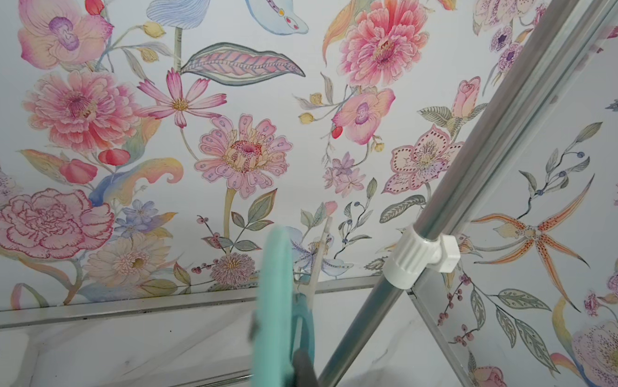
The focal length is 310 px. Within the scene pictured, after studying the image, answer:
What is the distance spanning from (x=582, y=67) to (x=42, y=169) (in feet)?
2.693

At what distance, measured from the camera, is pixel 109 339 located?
0.494 meters

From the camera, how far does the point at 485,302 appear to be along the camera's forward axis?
680 millimetres

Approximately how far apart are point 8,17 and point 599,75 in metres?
0.781

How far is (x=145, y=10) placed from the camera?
327 mm

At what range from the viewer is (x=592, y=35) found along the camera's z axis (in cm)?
16.1

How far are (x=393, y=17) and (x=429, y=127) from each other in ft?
0.683

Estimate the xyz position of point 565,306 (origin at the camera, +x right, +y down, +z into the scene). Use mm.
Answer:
(424, 176, 553)

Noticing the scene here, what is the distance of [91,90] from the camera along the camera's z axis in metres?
0.354

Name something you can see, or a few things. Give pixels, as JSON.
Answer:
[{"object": "hanger", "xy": [273, 281]}]

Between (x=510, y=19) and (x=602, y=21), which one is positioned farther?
(x=510, y=19)

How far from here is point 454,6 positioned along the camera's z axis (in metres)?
0.446

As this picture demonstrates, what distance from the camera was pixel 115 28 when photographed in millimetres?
326

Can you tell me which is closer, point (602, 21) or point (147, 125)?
point (602, 21)

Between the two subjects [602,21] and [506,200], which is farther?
[506,200]

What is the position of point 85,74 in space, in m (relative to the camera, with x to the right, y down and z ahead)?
(-0.257, -0.127, 0.343)

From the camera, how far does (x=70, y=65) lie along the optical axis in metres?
0.332

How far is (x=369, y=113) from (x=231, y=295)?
1.399 feet
